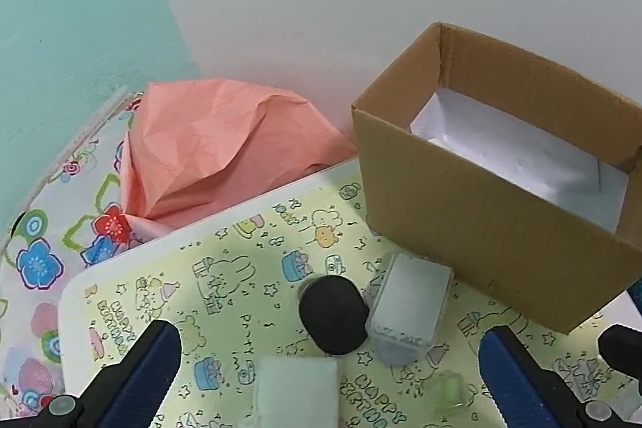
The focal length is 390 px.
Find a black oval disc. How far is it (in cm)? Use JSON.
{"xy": [332, 316], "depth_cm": 30.3}
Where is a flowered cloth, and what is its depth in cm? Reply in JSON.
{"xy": [37, 260], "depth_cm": 39.8}
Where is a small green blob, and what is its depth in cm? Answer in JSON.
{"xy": [446, 391], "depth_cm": 28.1}
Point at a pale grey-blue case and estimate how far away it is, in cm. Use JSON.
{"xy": [409, 314], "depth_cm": 28.7}
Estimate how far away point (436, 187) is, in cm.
25.6
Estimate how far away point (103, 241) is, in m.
0.42
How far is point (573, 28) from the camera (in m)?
0.30
